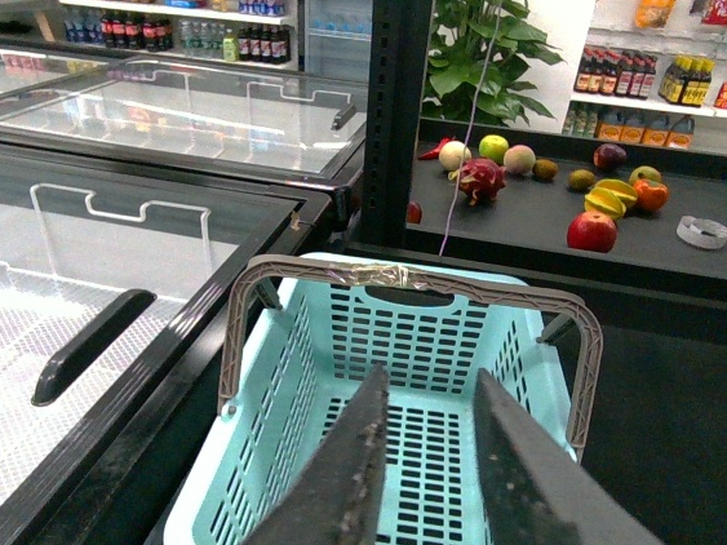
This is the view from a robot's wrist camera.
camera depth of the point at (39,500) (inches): 15
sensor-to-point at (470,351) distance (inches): 26
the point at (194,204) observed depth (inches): 35
